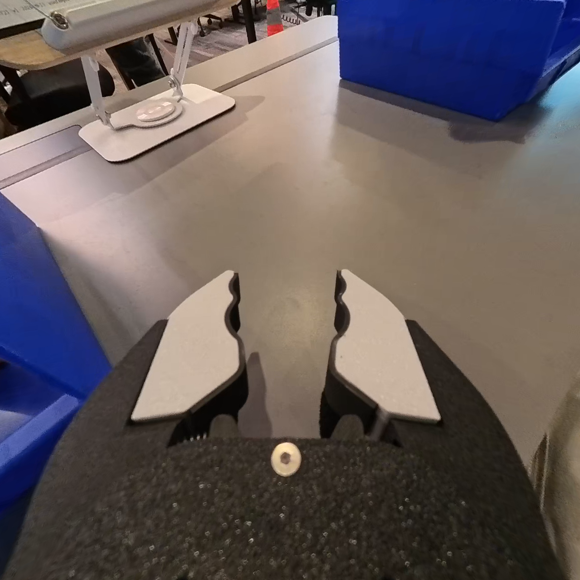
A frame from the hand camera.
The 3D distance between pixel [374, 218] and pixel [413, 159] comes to 11 cm.
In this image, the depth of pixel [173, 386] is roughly 7 cm.
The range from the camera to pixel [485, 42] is 26 cm.
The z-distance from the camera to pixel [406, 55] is 33 cm.
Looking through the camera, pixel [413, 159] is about 28 cm away.
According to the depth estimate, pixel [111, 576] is 4 cm from the camera.
